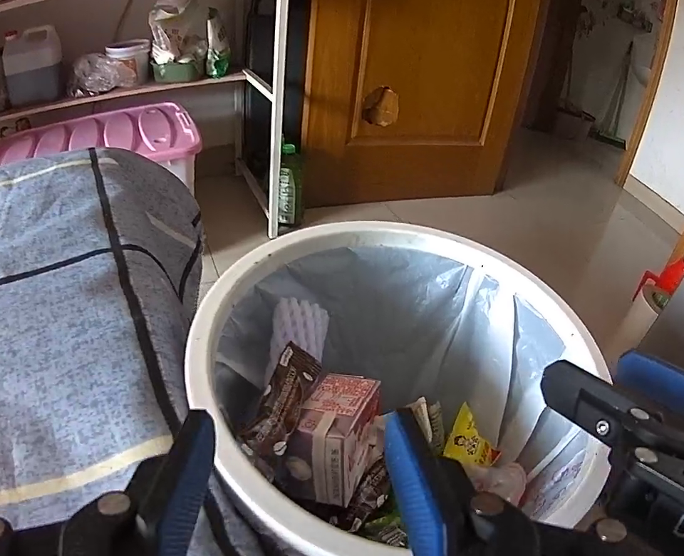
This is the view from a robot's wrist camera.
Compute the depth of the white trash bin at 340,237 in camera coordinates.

306 mm

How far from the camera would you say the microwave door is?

Not visible

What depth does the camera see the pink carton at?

221 mm

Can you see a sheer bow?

Nope

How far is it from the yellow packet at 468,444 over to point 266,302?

165 mm

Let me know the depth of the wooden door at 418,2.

1033 mm

